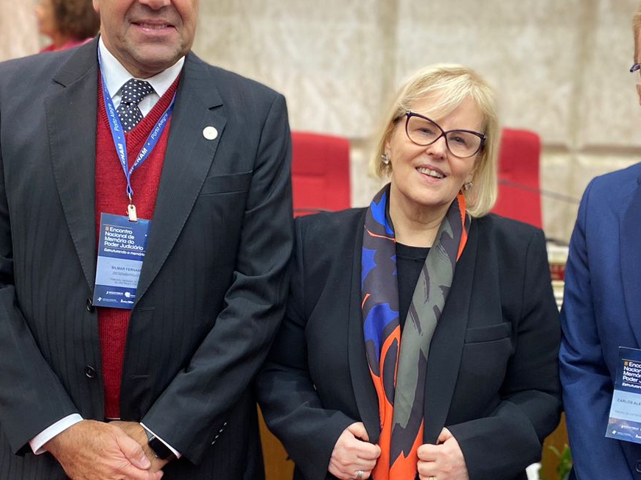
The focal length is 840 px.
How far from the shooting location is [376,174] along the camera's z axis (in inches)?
55.2

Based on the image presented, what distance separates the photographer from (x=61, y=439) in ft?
4.06

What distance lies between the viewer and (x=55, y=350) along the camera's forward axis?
4.20 feet

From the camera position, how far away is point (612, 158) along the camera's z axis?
4148mm

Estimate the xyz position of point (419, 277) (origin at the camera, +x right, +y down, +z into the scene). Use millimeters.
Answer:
(152, 59, 1287)

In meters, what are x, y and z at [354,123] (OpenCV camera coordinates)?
(0.17, -0.58, 4.24)

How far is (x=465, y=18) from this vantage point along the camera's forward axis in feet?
13.4

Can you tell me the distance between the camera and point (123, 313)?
4.18 ft

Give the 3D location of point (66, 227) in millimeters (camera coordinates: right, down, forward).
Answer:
(-373, -17, 1258)

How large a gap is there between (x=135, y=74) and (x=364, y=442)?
26.0 inches

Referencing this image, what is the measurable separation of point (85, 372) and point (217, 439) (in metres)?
0.23

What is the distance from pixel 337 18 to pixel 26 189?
10.1ft

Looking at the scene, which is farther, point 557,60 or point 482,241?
point 557,60

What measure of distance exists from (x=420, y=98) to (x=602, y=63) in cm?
307

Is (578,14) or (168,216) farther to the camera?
(578,14)

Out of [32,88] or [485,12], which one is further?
[485,12]

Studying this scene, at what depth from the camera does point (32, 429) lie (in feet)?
4.03

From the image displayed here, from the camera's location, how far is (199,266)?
128cm

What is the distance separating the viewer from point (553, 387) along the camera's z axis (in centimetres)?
132

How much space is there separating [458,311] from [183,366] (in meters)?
0.43

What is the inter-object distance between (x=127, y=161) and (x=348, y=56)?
9.86 ft
